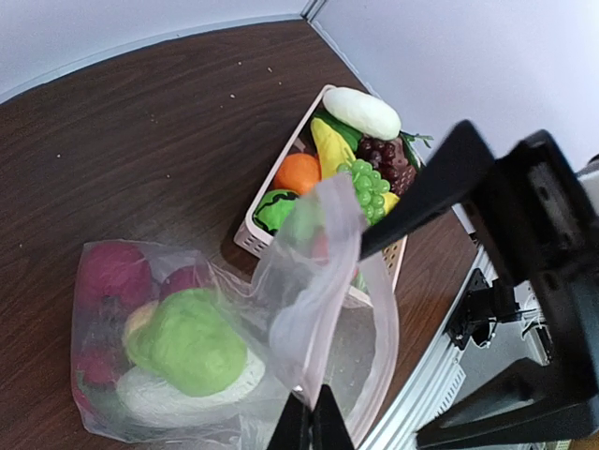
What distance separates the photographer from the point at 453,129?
9.9 centimetres

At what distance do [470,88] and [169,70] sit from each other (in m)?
0.57

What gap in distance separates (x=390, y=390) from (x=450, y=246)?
0.33 meters

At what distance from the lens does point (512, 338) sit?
0.66 m

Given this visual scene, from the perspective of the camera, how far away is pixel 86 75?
0.35m

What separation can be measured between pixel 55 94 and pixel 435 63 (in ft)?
2.28

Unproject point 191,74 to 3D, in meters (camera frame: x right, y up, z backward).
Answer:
(-0.186, 0.257, -0.439)

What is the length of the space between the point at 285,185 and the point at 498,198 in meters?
0.30

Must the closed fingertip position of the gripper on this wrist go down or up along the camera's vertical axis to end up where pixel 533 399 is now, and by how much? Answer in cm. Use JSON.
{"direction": "down", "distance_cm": 2.3}

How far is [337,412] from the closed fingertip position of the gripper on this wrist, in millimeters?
22

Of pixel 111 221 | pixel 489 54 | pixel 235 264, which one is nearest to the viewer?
pixel 111 221

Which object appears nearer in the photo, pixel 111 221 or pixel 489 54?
pixel 111 221

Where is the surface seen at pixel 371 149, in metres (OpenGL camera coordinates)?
(0.100, 0.133, -0.475)

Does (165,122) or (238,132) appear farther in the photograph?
(238,132)

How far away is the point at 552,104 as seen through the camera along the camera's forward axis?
17.47 inches

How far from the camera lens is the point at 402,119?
27.06 inches

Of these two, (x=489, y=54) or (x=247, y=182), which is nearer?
(x=247, y=182)

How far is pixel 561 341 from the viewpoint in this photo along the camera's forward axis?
9.2cm

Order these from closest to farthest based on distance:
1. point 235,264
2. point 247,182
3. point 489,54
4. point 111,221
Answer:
1. point 111,221
2. point 235,264
3. point 247,182
4. point 489,54

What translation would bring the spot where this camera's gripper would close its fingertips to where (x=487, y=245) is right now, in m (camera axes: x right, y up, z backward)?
(0.087, 0.048, -0.044)

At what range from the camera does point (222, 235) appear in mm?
390

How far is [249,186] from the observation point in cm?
43.1

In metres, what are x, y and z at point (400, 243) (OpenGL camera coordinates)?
(0.130, -0.012, -0.428)

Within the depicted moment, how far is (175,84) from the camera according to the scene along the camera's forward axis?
0.42 meters

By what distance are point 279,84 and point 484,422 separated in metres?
0.56

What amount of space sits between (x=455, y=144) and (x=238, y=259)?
329mm

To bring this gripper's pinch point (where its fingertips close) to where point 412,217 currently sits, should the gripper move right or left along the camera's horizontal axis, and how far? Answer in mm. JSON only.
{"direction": "right", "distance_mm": 36}
